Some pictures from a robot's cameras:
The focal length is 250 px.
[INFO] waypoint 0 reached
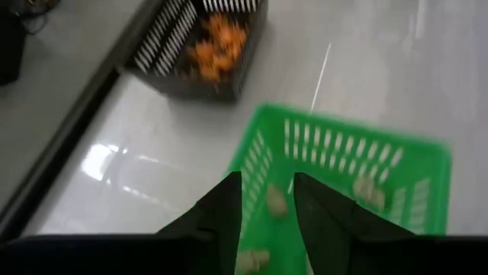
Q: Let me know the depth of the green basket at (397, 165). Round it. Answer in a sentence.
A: The camera sees the green basket at (397, 165) at a depth of 6 in.
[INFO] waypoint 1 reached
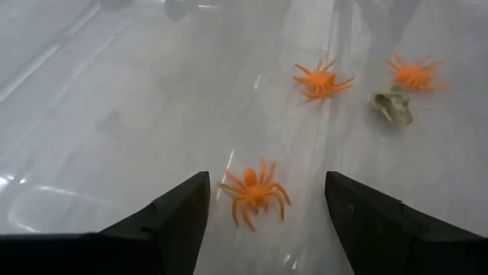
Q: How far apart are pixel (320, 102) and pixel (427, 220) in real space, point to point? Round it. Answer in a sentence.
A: The actual distance between pixel (320, 102) and pixel (427, 220) is close to 3 in.
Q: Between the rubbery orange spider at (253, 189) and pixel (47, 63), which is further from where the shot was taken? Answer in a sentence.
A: When pixel (47, 63) and the rubbery orange spider at (253, 189) are compared by camera distance, the farther is pixel (47, 63).
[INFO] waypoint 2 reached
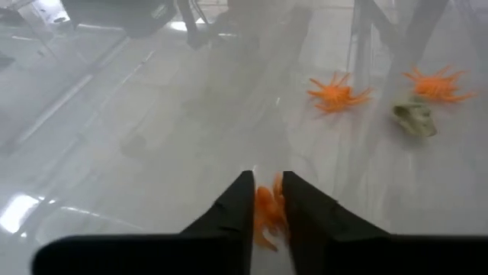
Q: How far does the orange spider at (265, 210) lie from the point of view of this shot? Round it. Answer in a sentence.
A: The orange spider at (265, 210) sits 4 in from the camera.
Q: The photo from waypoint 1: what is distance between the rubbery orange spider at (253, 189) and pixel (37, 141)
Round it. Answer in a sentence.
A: The Euclidean distance from the rubbery orange spider at (253, 189) to pixel (37, 141) measures 5 in.
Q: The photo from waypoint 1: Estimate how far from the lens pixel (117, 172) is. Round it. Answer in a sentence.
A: The camera's distance to pixel (117, 172) comes out to 5 in.
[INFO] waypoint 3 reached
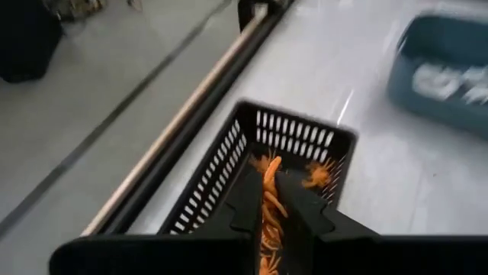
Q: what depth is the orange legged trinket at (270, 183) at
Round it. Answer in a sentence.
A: The z-distance from the camera to the orange legged trinket at (270, 183) is 4 in.
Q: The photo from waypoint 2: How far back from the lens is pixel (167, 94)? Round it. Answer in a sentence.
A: Looking through the camera, pixel (167, 94) is about 6 in away.
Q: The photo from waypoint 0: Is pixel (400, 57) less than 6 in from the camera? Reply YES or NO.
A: NO
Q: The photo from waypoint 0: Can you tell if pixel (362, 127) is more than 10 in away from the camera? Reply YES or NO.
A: NO
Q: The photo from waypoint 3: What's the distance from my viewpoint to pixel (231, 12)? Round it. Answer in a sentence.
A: The camera sees pixel (231, 12) at a depth of 73 in.
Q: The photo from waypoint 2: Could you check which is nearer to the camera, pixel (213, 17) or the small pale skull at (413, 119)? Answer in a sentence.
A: Of the two, pixel (213, 17) and the small pale skull at (413, 119), the one nearest the camera is the small pale skull at (413, 119).
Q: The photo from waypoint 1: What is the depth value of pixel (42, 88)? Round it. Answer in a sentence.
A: The depth of pixel (42, 88) is 6 in.
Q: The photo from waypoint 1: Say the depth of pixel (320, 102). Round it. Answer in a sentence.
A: The camera is separated from pixel (320, 102) by 5 in.
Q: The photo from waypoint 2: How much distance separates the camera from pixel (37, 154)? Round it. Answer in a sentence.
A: Pixel (37, 154) appears at a camera distance of 5 in.
